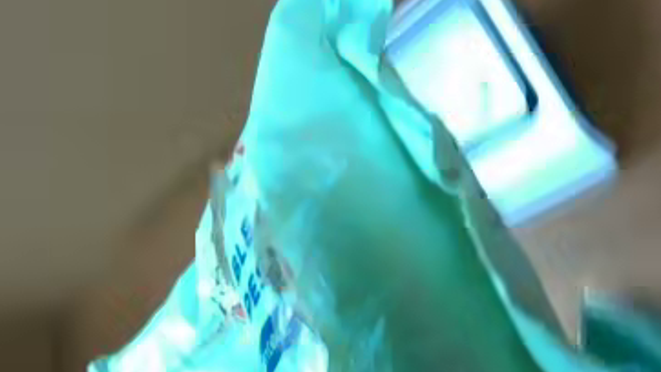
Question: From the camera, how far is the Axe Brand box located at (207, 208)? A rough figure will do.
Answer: I don't see any Axe Brand box in this image.

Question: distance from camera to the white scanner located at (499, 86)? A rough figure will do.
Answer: 12 inches

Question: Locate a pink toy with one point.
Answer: I can't tell, because I don't see any pink toy.

